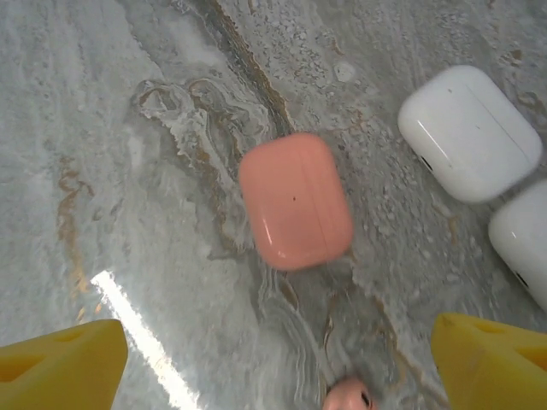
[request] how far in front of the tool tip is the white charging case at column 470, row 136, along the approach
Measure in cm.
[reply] About 7.3 centimetres, forward only.
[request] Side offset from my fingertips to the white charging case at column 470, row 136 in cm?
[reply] About 8.4 centimetres to the right.
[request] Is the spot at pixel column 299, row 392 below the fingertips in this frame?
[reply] Yes.
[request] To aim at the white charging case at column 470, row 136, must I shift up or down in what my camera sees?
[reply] Move the hand up.
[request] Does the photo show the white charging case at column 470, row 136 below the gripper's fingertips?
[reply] No.
